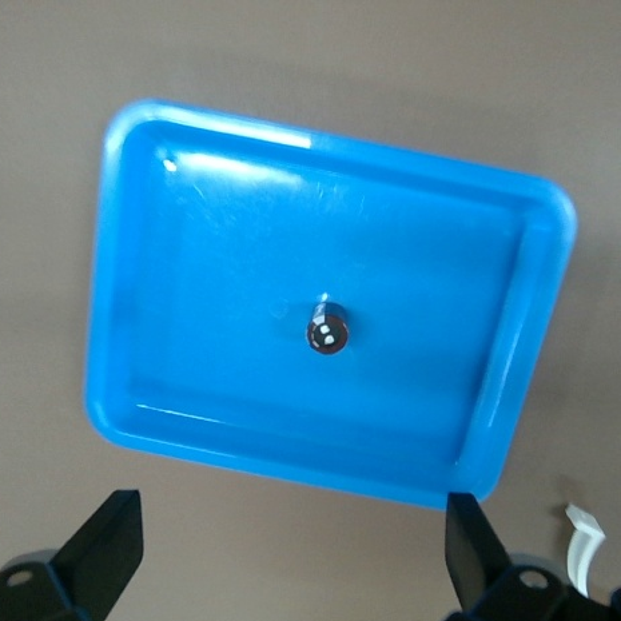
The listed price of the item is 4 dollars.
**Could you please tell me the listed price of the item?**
4 dollars

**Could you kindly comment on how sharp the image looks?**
Slightly soft, but clear enough

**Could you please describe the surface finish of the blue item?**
It has a smooth, glossy finish with bright reflections and a few faint scuffs.

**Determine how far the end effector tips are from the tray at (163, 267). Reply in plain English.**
The tray at (163, 267) lies roughly 28.6 cm from the fingertips.

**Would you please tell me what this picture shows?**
A blue rectangular tray with a small dark cylindrical object inside sits on a plain greyish-brown surface, with black gripper fingers at the bottom edge and a curved white object at the lower right.

